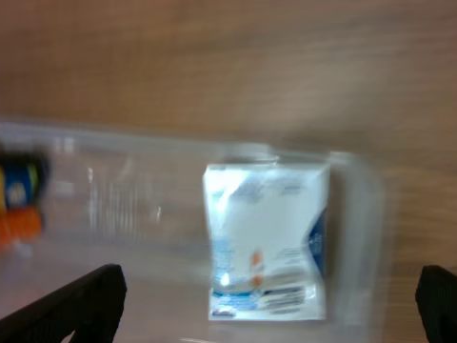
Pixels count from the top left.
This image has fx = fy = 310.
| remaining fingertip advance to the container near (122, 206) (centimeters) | 15.8 |
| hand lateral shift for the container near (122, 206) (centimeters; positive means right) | -12.6 |
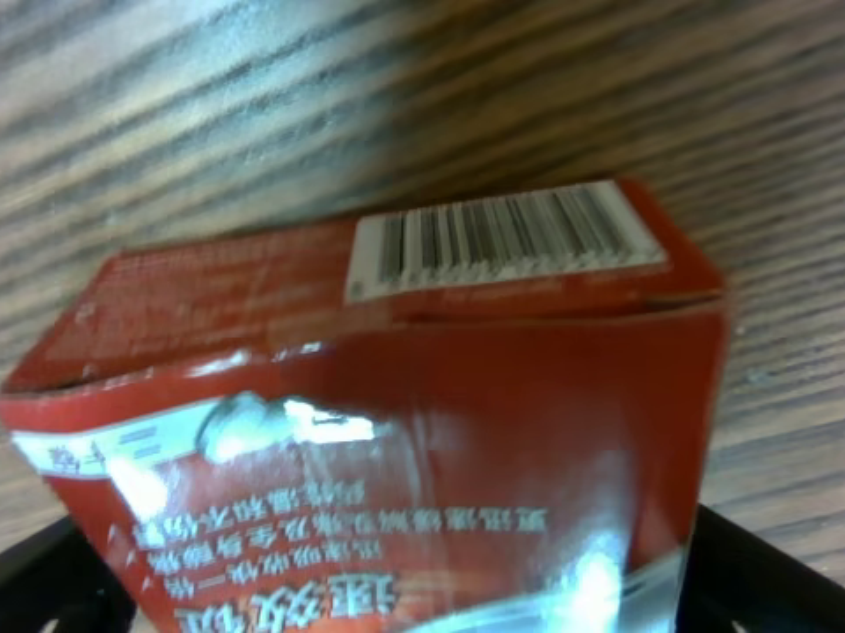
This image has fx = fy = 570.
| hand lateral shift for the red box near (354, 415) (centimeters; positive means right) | -0.3 |
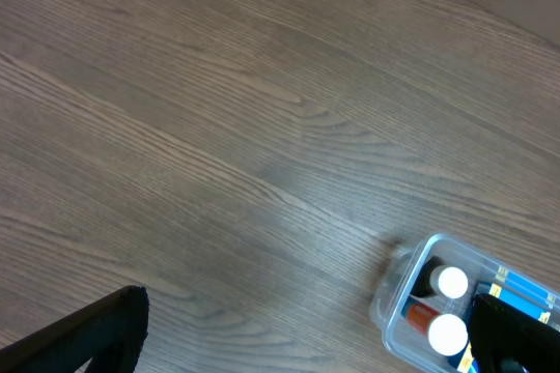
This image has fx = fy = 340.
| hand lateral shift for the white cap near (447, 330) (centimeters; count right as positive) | +12.2 |
